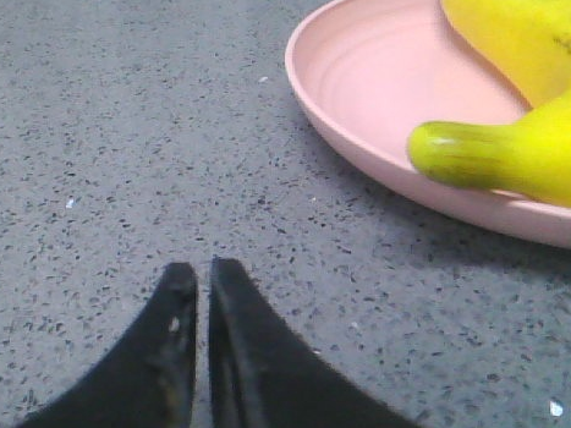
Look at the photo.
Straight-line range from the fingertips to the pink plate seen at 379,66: 20.8 cm.
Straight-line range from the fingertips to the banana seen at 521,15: 19.8 cm.
